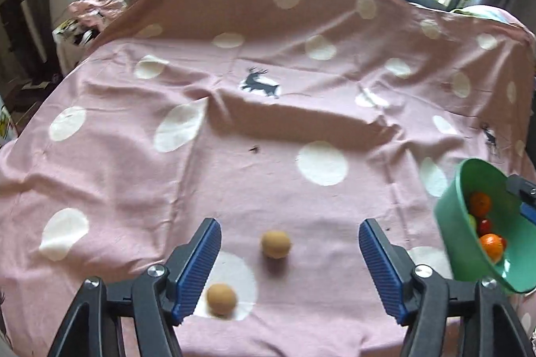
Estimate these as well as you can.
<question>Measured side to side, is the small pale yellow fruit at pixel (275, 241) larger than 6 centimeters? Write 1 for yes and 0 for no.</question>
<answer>0</answer>
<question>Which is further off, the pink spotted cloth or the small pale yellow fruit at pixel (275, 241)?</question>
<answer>The pink spotted cloth</answer>
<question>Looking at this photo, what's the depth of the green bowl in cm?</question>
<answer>28.6 centimeters</answer>
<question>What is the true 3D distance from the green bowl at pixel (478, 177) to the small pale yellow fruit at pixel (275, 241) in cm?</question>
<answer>30.6 centimeters</answer>
